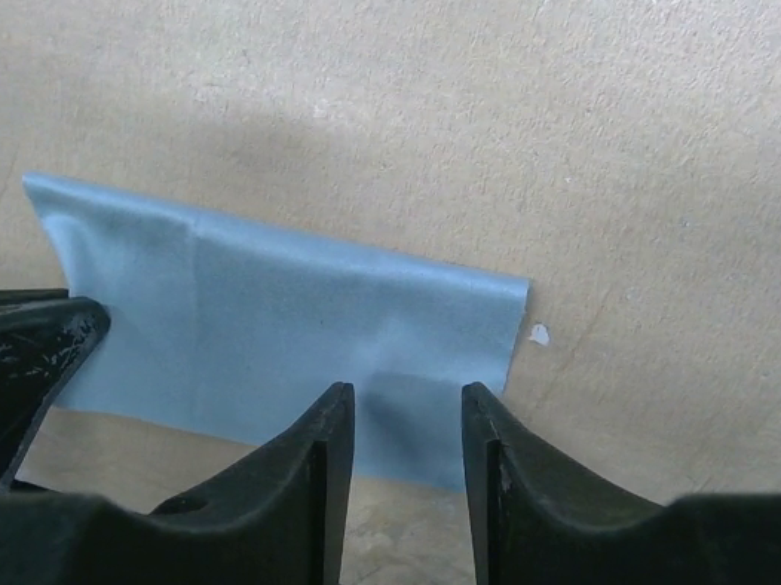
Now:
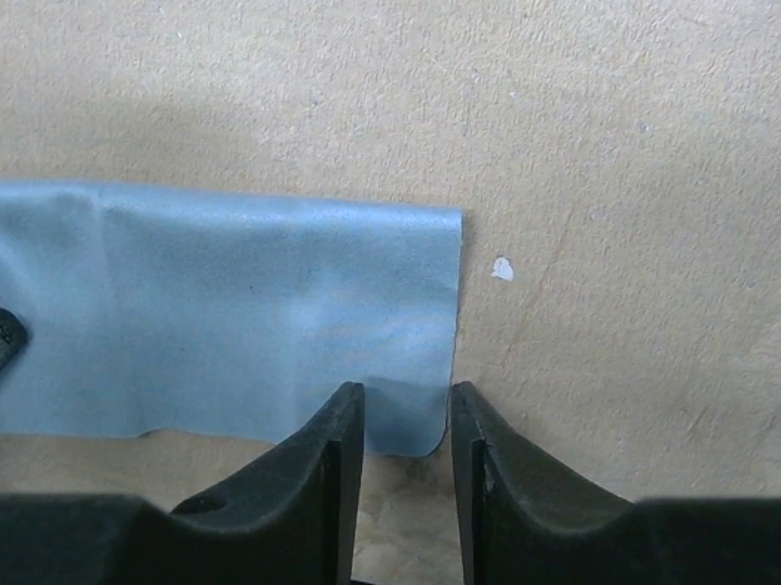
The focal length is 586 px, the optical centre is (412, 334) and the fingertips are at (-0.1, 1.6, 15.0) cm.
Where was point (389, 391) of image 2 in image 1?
[430, 427]
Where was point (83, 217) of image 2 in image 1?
[177, 239]
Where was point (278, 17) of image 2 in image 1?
[359, 84]
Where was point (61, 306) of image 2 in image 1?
[144, 307]
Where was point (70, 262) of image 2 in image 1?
[157, 271]
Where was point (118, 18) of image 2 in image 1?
[209, 68]
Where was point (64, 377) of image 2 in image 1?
[141, 370]
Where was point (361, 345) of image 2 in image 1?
[415, 386]
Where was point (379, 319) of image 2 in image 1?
[435, 366]
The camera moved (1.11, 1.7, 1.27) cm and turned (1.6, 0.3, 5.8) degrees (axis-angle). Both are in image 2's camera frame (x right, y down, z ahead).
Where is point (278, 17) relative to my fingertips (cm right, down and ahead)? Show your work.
In image 1: (359, 84)
Lens distortion: small
With the camera's turn undone = (359, 84) rotated by (-1.6, -0.3, -5.8) degrees = (333, 110)
Parallax in y = 110 - 17 = 93 px
Pixels from centre = 110 - 334 = -224 px
Depth = (focal length · move down - pixels from centre · move ahead) / parallax = (586 · 1.7 - (-224) · 1.27) / 93 = (996.2 - (-284.48)) / 93 = 1280.68 / 93 = 13.8 cm
Right of the camera = (x - centre x) · depth / focal length = (278 - 412) · 13.8 / 586 = -3.2 cm
Down from the camera = (y - centre y) · depth / focal length = (17 - 334) · 13.8 / 586 = -7.5 cm
Offset = (right, down, depth) - fingertips = (-3.2, -7.5, 13.8) - (-0.1, 1.6, 15.0) = (-3.1, -9.1, -1.2) cm
Between the fingers? no
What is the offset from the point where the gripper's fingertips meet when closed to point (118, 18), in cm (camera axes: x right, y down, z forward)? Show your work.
In image 1: (209, 68)
Lens distortion: small
With the camera's turn undone = (209, 68) rotated by (-1.6, -0.3, -5.8) degrees = (183, 109)
Parallax in y = 109 - 18 = 91 px
Pixels from centre = 109 - 334 = -225 px
Depth = (focal length · move down - pixels from centre · move ahead) / parallax = (586 · 1.7 - (-225) · 1.27) / 91 = (996.2 - (-285.75)) / 91 = 1281.95 / 91 = 14.1 cm
Right of the camera ≈ -7.2 cm
Down from the camera ≈ -7.7 cm
Offset = (right, down, depth) - fingertips = (-7.2, -7.7, 14.1) - (-0.1, 1.6, 15.0) = (-7.1, -9.3, -0.9) cm
Between the fingers? no
